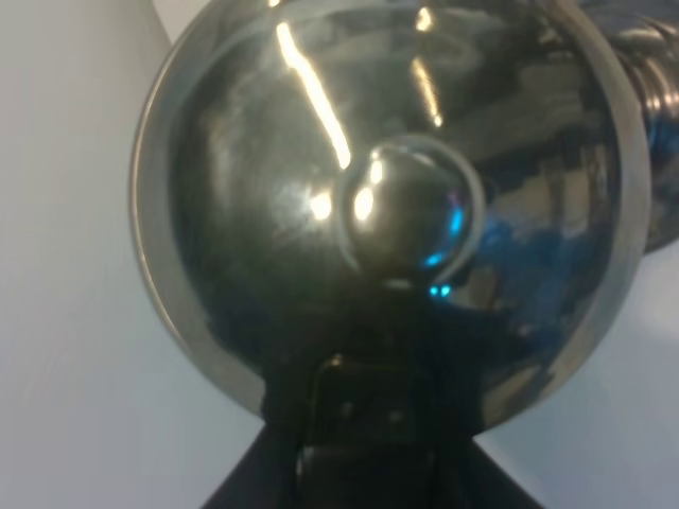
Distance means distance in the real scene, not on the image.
| straight-line distance the point at (138,485) to the point at (65,296) | 10.6 cm |
| straight-line distance the point at (654,420) to the point at (112,429) | 25.8 cm |
| straight-line distance the point at (100,423) to the point at (124,294) | 6.9 cm |
| the point at (666,245) distance from viewpoint | 24.0 cm |
| the point at (112,429) depth (from camera) | 33.8 cm |
| the point at (124,294) z distance from camera | 35.7 cm |
